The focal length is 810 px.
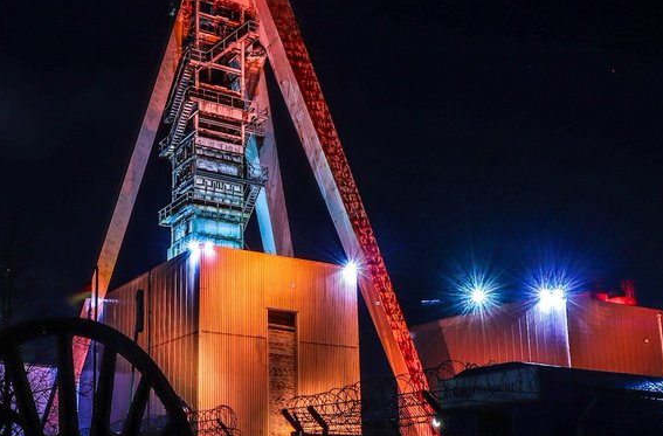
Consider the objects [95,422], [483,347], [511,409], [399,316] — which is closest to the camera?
[95,422]

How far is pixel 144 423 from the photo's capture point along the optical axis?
101ft

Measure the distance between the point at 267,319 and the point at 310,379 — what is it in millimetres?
3572

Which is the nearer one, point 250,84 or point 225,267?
point 225,267

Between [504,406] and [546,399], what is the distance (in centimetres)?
85

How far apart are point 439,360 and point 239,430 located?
667 inches

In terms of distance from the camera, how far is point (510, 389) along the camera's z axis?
1454 cm

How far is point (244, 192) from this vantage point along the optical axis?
47.1 metres

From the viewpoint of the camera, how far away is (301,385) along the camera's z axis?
124ft

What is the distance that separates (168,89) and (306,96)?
1394 centimetres

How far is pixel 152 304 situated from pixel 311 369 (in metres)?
8.66

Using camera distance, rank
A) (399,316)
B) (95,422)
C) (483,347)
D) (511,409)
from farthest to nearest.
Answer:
1. (483,347)
2. (399,316)
3. (511,409)
4. (95,422)

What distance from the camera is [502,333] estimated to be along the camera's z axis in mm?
43239

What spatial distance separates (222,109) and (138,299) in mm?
13905

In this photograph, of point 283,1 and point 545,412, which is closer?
point 545,412

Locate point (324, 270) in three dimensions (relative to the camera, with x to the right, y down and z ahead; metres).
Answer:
(-0.38, 2.66, 40.81)

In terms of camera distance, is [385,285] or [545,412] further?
[385,285]

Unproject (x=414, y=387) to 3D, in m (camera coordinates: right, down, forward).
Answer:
(3.56, 7.30, 34.76)

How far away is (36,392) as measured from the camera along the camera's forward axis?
3301 cm

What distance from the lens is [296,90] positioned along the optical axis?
131 feet

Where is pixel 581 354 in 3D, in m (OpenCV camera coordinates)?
(12.52, 6.87, 40.81)

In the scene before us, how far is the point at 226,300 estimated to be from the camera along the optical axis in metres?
36.7

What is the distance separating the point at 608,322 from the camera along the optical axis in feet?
140
